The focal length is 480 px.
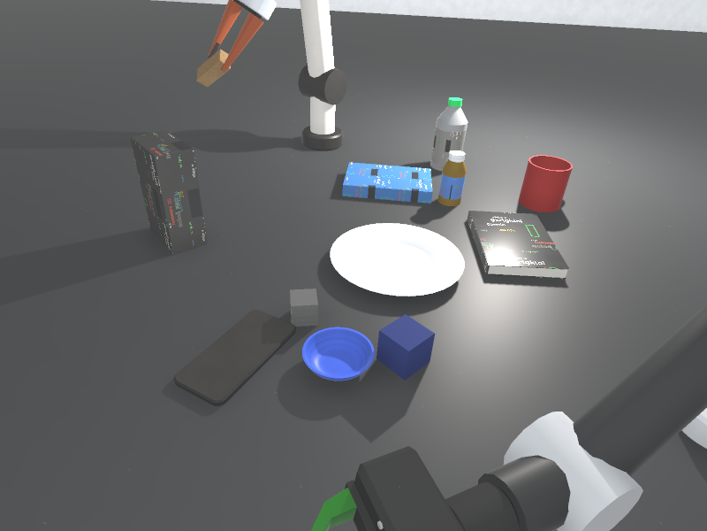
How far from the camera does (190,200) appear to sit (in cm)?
74.7

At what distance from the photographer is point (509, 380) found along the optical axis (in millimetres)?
576

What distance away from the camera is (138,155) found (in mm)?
739

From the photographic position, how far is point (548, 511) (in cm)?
33.4

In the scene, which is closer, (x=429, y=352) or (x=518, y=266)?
(x=429, y=352)

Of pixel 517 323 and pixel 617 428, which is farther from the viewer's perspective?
pixel 517 323

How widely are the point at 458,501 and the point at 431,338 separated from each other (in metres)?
0.251

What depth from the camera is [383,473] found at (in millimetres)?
330

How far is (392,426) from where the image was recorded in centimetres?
51.4

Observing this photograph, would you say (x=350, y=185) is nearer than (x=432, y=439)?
No

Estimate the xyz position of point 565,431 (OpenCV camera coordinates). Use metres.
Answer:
(0.165, 0.129, 0.374)

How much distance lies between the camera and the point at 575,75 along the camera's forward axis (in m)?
2.074

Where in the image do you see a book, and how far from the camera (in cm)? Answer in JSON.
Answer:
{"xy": [388, 182], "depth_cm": 98.4}

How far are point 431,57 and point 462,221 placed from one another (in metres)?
1.640

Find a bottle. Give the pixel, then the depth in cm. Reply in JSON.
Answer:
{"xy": [452, 180], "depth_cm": 93.0}

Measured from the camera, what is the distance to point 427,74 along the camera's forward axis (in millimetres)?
1961

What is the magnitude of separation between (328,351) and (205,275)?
9.88 inches

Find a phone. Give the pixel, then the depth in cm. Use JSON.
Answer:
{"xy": [234, 357], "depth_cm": 57.6}

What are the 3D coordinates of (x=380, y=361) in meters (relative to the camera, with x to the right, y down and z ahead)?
(0.033, 0.119, 0.592)

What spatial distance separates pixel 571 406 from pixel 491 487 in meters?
0.253
